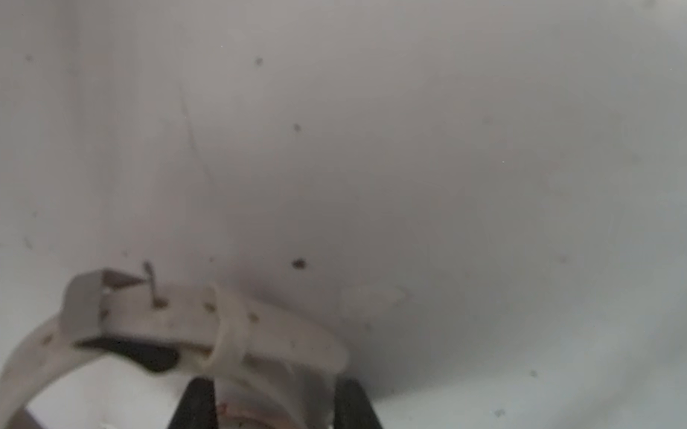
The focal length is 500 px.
Any idea how far the surface at [593, 331] is from the surface at [423, 213]? Report lengths in centimetres.
=> ~3.2 cm
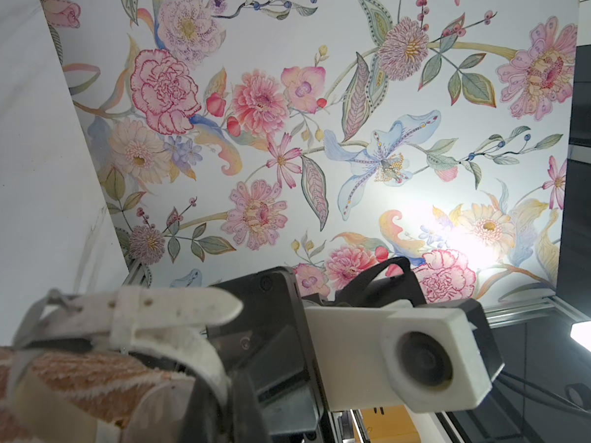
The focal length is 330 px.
Any idea how far the surface at [357, 126] is from the surface at [104, 164]? Report lengths in centimetres.
=> ~52.4 cm
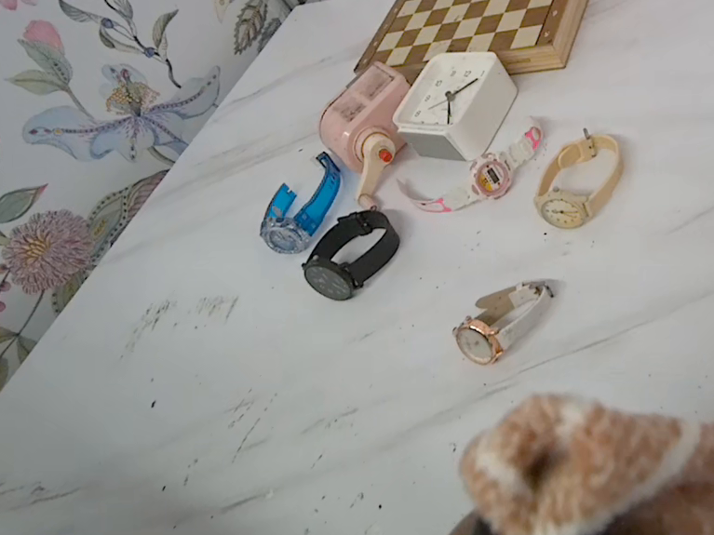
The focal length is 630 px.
Any idea how far the surface at [691, 289] is from the surface at [671, 1]? Report lengths in centimetres.
=> ~26.2 cm
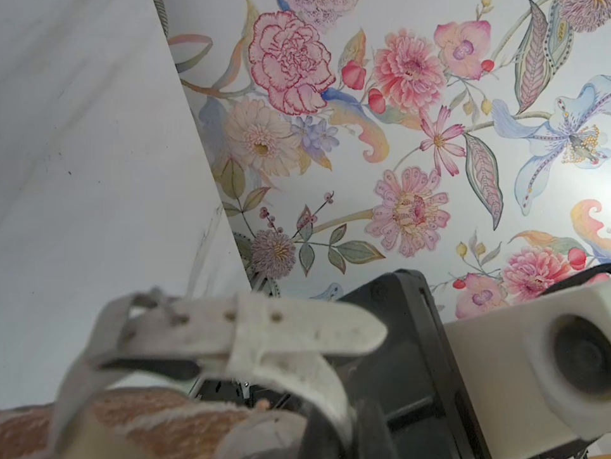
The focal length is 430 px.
Any idea how far the surface at [376, 99] is from the surface at [414, 157]? Report lengths in centimetres.
=> ~10.9 cm
